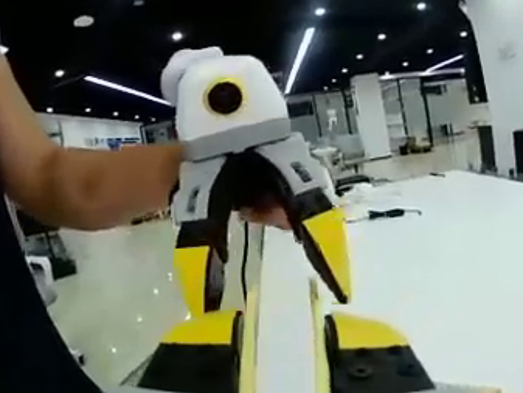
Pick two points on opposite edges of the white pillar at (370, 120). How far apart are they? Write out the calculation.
True size ≈ 140.6 cm
Edges: (363, 74), (377, 157)
Size in the image = √((377 - 363)² + (157 - 74)²) = 84 px
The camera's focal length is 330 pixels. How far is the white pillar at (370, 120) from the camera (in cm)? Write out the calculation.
Depth = focal length × true size / size in the image = 330 × 140.6 / 84 = 552.4 cm
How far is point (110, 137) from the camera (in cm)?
519.8
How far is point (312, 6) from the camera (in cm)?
354.7
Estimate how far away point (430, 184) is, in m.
1.62
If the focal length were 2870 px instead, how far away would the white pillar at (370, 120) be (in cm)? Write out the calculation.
Depth = focal length × true size / size in the image = 2870 × 140.6 / 84 = 4803.8 cm
